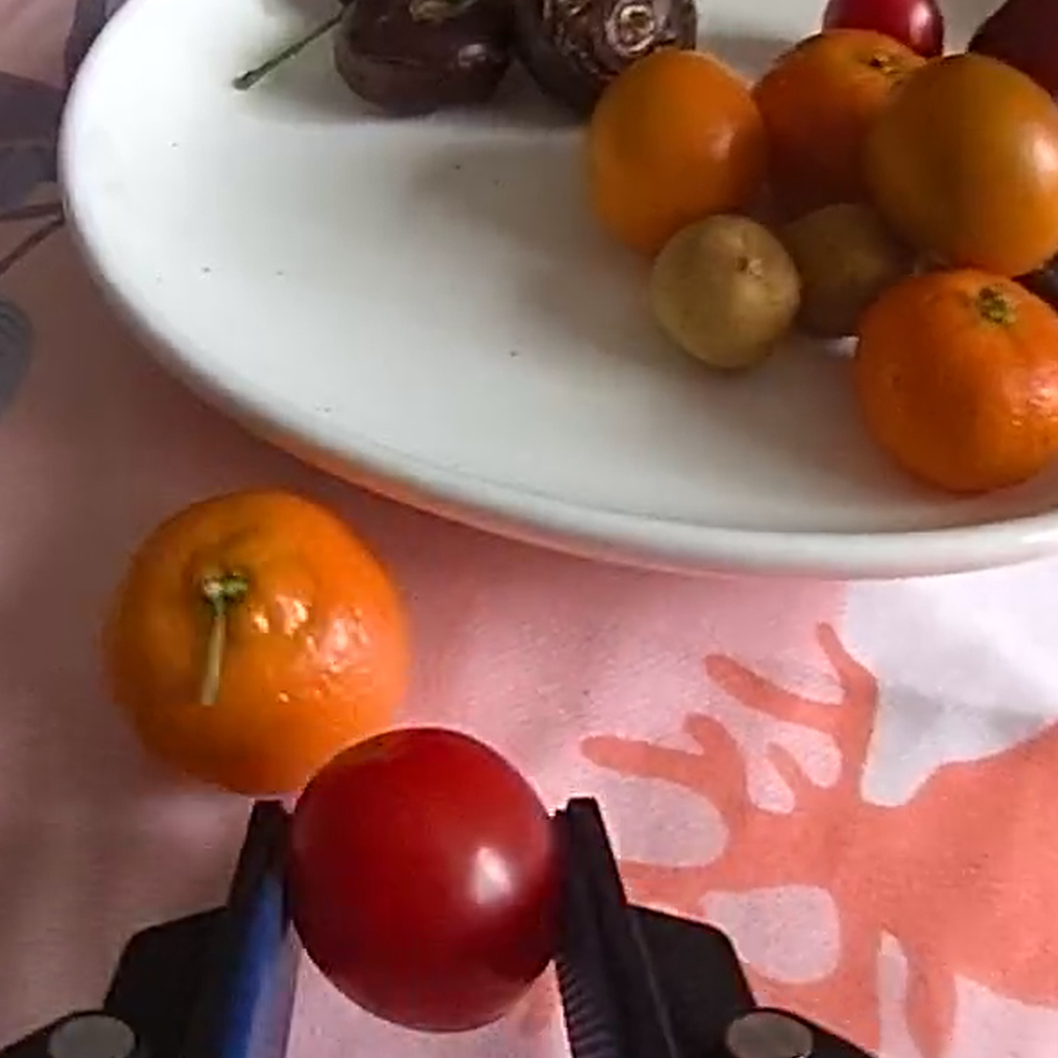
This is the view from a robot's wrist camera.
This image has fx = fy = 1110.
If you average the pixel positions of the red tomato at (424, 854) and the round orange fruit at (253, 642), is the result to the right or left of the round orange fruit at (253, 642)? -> right
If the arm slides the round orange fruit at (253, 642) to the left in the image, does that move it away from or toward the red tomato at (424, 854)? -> away from
